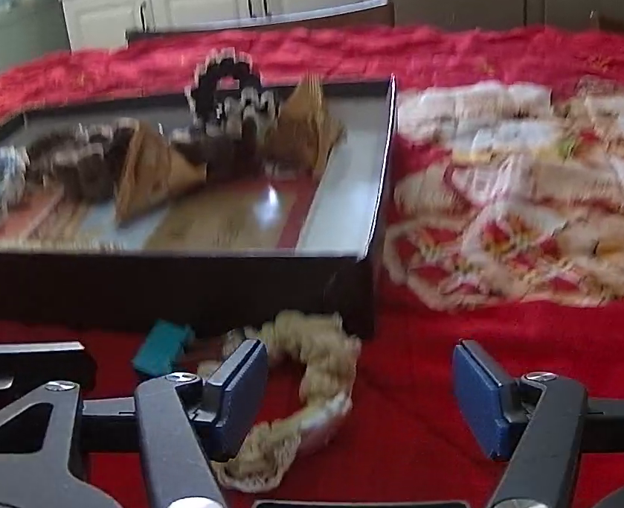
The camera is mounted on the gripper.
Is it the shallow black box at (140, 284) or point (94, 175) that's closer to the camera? the shallow black box at (140, 284)
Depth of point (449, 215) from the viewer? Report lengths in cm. 28.3 centimetres
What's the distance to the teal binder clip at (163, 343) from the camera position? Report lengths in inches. 8.5 inches
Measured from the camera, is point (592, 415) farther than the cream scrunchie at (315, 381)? no
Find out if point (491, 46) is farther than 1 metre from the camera no
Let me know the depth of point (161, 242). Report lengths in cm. 28.5 centimetres
